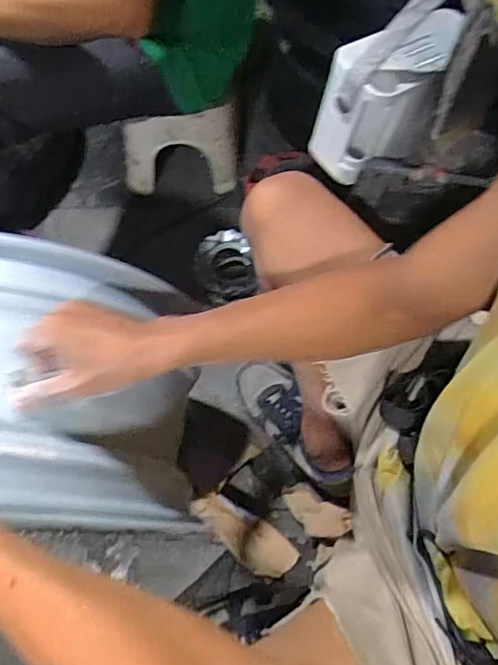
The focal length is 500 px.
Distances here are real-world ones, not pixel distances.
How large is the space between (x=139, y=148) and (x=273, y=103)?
30.5cm

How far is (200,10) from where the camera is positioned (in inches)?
28.46

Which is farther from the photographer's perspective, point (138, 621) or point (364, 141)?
point (364, 141)

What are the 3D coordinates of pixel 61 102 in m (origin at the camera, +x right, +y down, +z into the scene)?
(-0.249, -0.304, 0.643)

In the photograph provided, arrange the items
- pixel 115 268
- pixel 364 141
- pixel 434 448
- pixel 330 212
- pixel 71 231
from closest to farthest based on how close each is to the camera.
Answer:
pixel 434 448, pixel 115 268, pixel 330 212, pixel 364 141, pixel 71 231

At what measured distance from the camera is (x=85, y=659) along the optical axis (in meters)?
0.282

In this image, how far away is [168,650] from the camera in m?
0.285

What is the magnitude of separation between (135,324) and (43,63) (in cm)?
37.2

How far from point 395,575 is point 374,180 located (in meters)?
0.473

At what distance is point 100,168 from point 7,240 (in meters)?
0.634

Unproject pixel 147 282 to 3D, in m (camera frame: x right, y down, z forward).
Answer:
(-0.108, -0.054, 0.525)

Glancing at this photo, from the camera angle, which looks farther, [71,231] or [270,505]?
[71,231]

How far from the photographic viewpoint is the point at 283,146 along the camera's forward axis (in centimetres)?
111.3

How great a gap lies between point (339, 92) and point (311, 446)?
47.0 centimetres

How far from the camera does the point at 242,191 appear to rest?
0.971 metres

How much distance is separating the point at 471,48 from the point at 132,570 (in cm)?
79.1

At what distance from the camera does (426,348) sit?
54.0 centimetres

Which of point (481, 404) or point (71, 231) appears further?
point (71, 231)

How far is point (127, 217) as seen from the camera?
3.209 feet

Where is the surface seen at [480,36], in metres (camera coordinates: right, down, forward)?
(0.230, -0.293, 0.491)

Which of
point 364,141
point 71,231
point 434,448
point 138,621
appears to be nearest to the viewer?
point 138,621

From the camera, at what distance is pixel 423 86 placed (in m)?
0.572

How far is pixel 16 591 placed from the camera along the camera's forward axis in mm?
300
